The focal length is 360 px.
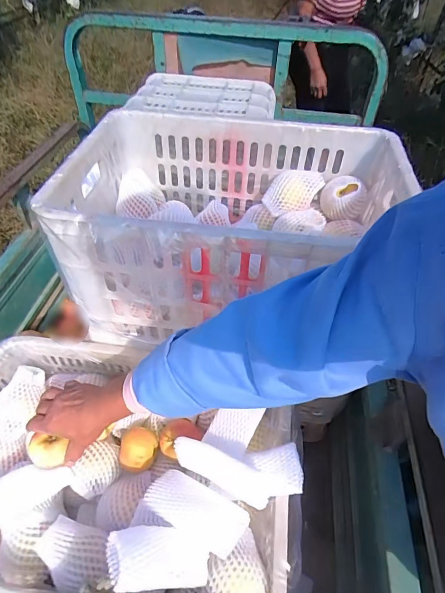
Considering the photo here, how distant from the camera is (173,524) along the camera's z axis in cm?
45.6

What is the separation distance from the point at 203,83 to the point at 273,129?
0.36m

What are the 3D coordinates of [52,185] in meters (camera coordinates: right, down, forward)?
(-0.231, -0.150, 0.490)

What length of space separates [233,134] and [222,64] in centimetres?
37.6

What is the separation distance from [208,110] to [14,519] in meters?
0.83

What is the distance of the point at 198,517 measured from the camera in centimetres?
45.3

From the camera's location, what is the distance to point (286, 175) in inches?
26.72

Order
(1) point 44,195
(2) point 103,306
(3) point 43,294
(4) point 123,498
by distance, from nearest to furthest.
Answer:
(1) point 44,195 < (4) point 123,498 < (2) point 103,306 < (3) point 43,294

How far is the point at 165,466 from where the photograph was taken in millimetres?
586

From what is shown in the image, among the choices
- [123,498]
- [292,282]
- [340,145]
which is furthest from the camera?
[340,145]

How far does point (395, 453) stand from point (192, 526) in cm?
31.3

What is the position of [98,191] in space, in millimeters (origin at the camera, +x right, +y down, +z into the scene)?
(-214, -182, 624)

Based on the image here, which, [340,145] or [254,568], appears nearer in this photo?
[254,568]

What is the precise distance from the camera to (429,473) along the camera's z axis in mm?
425

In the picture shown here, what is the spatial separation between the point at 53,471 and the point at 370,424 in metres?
0.52

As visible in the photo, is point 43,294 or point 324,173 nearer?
point 324,173

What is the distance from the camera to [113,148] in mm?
667

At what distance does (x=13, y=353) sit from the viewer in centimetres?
64.7

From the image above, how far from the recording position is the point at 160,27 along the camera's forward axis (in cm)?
81.7

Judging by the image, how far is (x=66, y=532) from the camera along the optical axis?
486 mm

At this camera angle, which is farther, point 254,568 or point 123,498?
point 123,498

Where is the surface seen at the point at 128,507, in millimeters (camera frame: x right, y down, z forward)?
(-136, 306, 518)

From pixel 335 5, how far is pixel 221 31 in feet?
4.12
